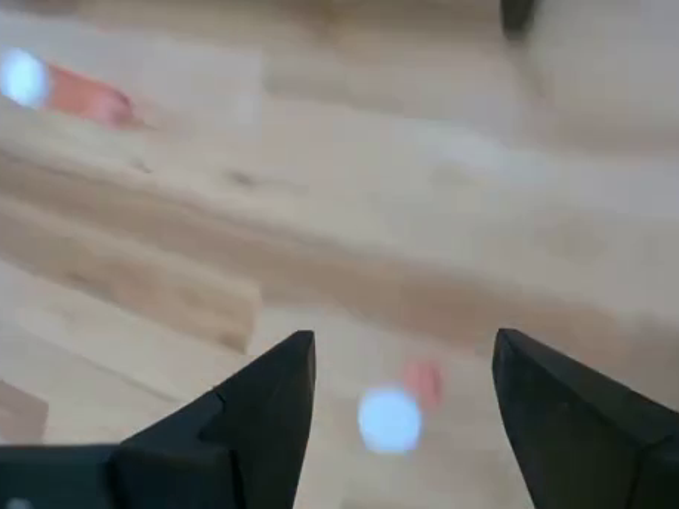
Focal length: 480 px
[request] For alignment with the small reddish medicine bottle at (42, 86), what lateral step should the arm take, in cm? Return JSON. Count right as positive.
[reply] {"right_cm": -26.4}
[request] From the camera, how far is the small reddish medicine bottle at (42, 86), in cm? Return JSON.
[reply] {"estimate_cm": 37.4}
